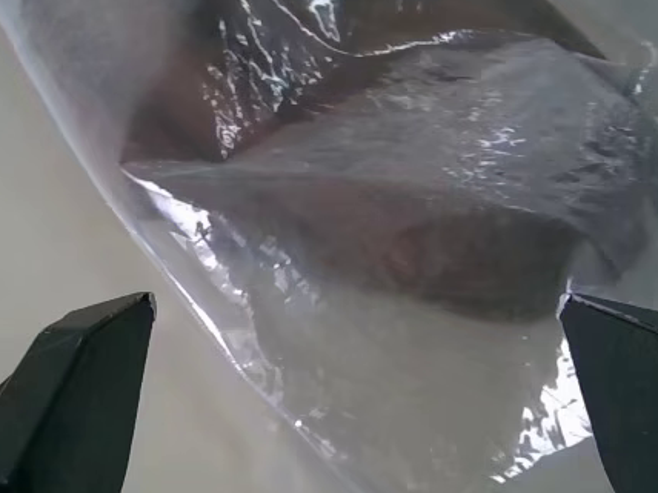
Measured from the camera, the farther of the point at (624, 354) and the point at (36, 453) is the point at (624, 354).
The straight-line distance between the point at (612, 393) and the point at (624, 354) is 0.7 cm.
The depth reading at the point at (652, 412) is 7.8 cm.
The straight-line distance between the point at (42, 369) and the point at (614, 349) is 7.8 cm.
